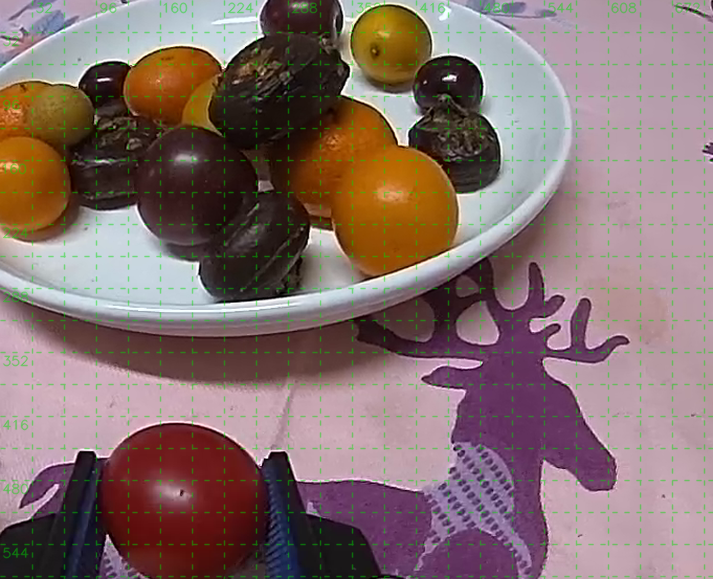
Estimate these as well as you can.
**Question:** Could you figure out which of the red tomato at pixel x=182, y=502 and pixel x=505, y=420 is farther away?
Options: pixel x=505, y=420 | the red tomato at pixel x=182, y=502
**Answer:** pixel x=505, y=420

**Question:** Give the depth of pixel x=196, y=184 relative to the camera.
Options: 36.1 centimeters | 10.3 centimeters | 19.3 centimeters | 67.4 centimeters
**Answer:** 19.3 centimeters

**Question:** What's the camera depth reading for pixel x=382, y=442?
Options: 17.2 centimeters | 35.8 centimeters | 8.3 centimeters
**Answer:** 17.2 centimeters

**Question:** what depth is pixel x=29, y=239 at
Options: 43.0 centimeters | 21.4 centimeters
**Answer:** 21.4 centimeters

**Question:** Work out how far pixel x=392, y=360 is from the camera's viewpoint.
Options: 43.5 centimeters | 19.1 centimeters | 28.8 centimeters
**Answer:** 19.1 centimeters

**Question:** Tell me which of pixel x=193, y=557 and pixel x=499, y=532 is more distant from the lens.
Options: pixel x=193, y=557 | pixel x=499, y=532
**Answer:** pixel x=499, y=532

